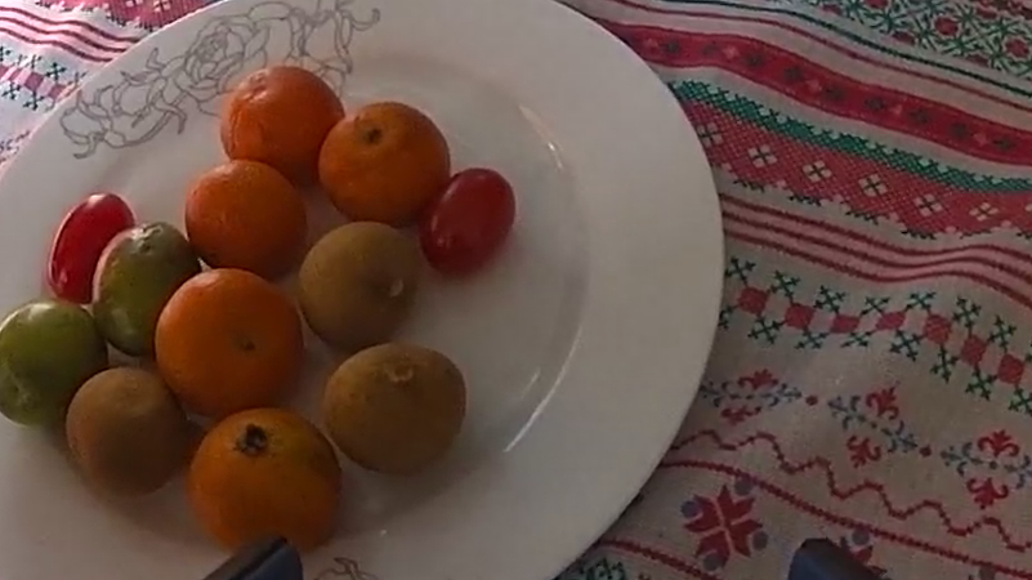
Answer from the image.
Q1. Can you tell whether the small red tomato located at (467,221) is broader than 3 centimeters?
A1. No

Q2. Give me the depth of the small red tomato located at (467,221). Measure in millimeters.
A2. 215 millimeters

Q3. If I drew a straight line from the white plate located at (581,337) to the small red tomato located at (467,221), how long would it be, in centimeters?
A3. 3.7 centimeters

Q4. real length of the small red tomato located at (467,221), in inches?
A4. 1.0 inches

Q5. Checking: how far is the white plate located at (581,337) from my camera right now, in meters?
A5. 0.208 meters

